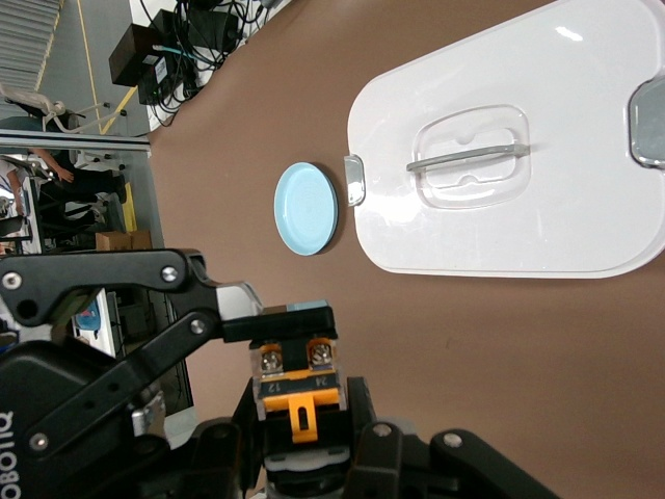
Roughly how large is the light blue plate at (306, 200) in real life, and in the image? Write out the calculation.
Physical size ≈ 18.0 cm
Edge pixels: (306, 163), (306, 255)
Size in the image = 255 − 163 = 92 px
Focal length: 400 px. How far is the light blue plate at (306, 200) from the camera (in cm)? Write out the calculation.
Depth = focal length × physical size / size in the image = 400 × 18.0 / 92 = 78.3 cm
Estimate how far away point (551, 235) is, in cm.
36.0
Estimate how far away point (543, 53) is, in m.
0.346
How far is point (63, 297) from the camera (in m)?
0.112
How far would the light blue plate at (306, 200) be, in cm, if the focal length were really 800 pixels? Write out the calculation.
Depth = focal length × physical size / size in the image = 800 × 18.0 / 92 = 156.5 cm
